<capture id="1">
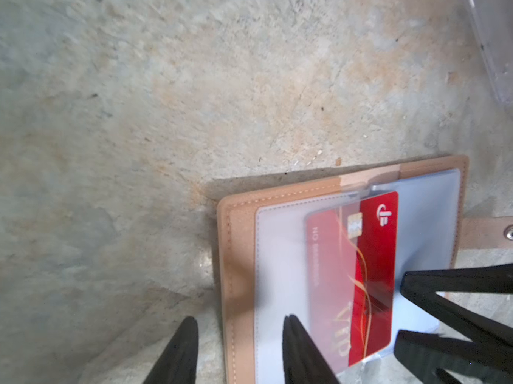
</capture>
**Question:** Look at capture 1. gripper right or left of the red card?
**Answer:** left

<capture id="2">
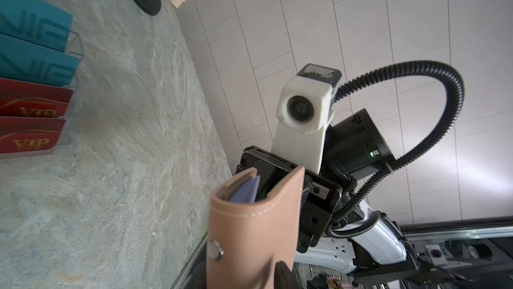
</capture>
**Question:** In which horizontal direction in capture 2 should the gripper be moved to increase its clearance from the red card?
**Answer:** right

